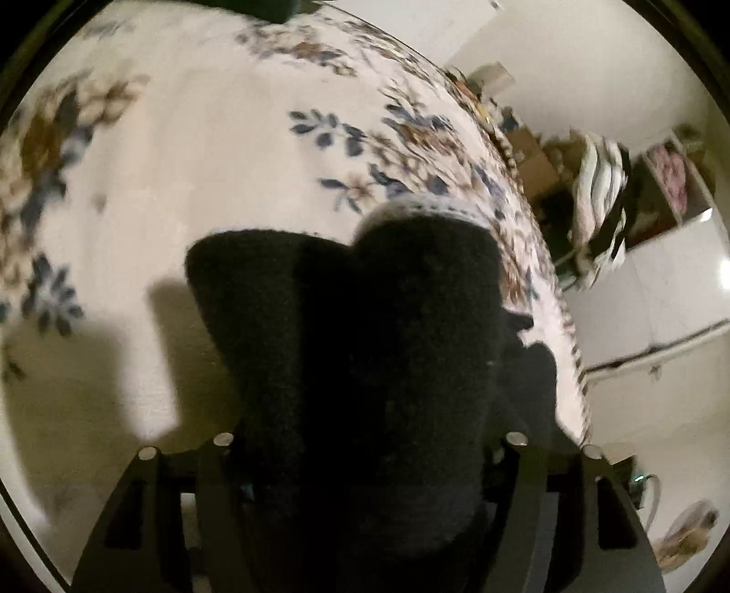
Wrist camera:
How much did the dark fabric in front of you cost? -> I can't tell its price from the photo.
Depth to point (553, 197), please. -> approx. 1.374 metres
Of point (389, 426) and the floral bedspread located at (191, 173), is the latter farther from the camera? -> yes
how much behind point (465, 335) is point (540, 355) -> approx. 0.169 metres
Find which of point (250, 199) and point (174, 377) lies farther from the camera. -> point (250, 199)
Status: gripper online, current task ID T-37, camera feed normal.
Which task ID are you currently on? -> T-37
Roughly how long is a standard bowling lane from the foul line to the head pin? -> About 18 metres (60 feet)
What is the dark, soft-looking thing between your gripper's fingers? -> It is a piece of dark fabric, possibly a garment.
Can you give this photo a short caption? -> A robot gripper holds dark fabric above a cream cloth with a floral print.
